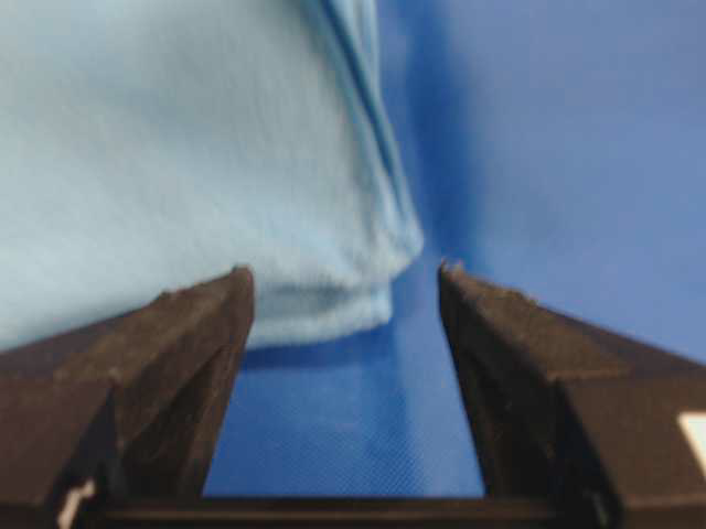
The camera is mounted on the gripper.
Q1. Locate the towel with one point.
A1. column 167, row 144

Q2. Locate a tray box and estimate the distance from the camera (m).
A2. I'd need a view that shows the tray box, and this one doesn't.

Q3. Determine the distance from pixel column 673, row 226 to pixel column 404, row 170. In m, please. Tell me briefly.
A3. Looks like 0.090 m.

